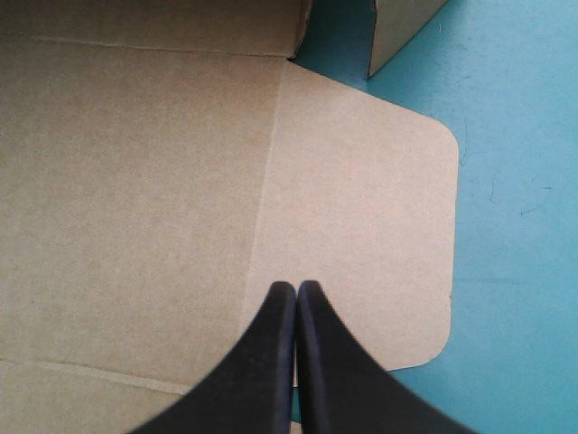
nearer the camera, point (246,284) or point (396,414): Point (396,414).
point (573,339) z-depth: 7.6 inches.
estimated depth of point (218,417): 2.5 inches.
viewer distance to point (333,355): 3.2 inches.
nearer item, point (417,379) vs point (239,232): Point (417,379).
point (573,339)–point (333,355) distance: 6.3 inches.
